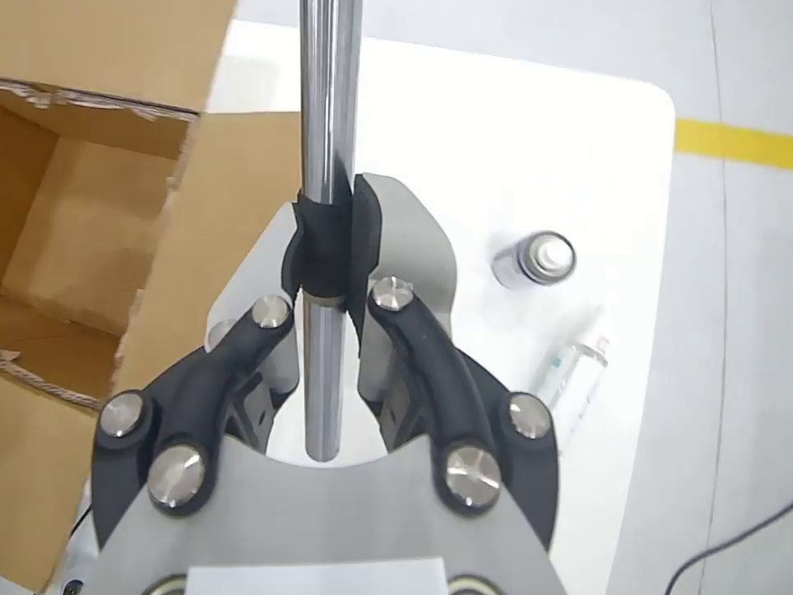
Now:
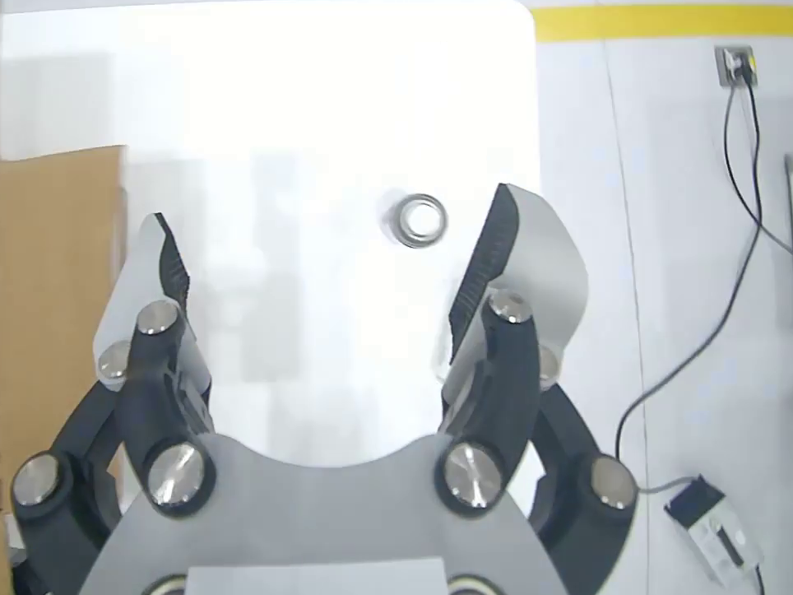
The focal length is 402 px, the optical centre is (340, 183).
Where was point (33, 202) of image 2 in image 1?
[226, 149]
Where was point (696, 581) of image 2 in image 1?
out of view
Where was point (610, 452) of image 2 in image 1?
out of view
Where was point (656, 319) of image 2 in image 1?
[736, 470]
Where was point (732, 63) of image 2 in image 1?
out of view
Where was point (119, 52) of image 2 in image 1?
[287, 61]
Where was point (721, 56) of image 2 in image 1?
out of view
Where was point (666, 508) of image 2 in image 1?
out of view
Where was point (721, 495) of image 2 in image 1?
out of view
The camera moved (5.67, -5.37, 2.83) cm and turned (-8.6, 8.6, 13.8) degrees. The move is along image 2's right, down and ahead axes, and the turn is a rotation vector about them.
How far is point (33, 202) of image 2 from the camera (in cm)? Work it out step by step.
Same point in image 1: (226, 149)
Lens distortion: small
With the camera's turn undone = (226, 149) rotated by (8.6, -8.6, -13.8) degrees = (142, 122)
Shift in x = 142 − 33 = 109 px
Pixels from centre = 142 − 340 = -198 px
Depth = (focal length × move right − pixels from centre × move ahead) ÷ shift = (402 × 5.67 − (-198) × 2.83) ÷ 109 = (2279.34 − (-560.34)) ÷ 109 = 2839.68 ÷ 109 = 26.1 cm
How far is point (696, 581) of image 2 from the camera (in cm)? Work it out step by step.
Same point in image 1: out of view, so can't triangulate
Estimated depth ≈ 83.0 cm
